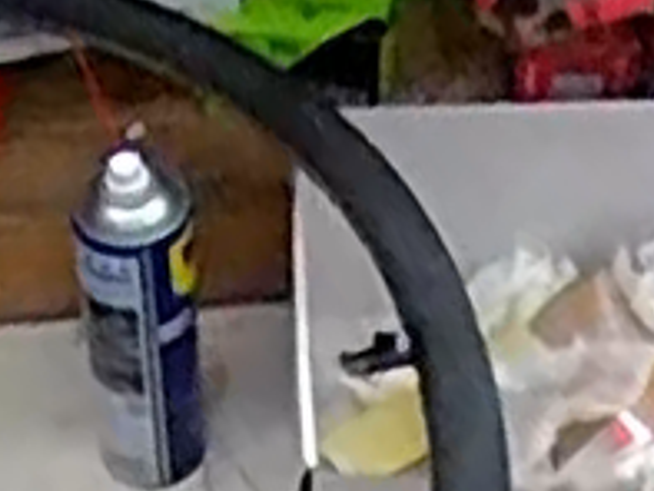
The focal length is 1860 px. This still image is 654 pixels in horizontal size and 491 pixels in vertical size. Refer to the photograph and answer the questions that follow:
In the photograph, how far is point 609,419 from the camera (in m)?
1.111

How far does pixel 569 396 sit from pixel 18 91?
1.340 ft

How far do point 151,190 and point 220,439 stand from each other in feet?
0.734

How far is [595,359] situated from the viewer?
1.142 meters

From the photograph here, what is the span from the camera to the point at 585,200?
1.202m

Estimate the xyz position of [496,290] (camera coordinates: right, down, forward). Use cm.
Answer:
(10.5, 2.8, 119.8)

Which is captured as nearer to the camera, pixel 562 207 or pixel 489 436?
pixel 489 436

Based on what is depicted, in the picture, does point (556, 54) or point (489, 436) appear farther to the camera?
point (556, 54)

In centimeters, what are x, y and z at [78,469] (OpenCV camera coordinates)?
(-15.7, 14.2, 117.3)

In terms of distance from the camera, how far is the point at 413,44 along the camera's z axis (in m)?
1.214

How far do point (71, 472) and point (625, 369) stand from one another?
1.132 ft

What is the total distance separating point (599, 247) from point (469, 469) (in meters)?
0.324

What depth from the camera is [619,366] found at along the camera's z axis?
113.5cm

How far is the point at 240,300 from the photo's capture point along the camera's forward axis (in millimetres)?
1223

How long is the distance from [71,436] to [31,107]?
22.2cm

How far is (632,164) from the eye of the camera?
3.935ft

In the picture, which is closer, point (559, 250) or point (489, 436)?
point (489, 436)

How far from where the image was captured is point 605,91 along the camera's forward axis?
1202 mm

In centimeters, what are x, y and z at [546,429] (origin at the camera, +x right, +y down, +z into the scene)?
(12.4, 10.5, 109.7)

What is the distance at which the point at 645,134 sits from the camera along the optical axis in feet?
3.937

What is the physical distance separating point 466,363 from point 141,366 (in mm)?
217
